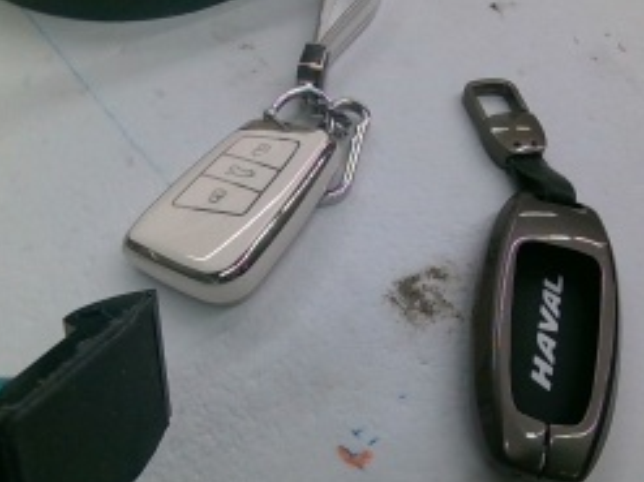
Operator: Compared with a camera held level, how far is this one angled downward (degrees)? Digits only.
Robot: 55
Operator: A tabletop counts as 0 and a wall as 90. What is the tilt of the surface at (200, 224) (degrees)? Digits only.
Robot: 9
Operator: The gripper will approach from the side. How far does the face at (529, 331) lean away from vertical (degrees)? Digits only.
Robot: 85
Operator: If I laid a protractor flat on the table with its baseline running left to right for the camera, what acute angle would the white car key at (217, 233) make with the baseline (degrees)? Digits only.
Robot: 58
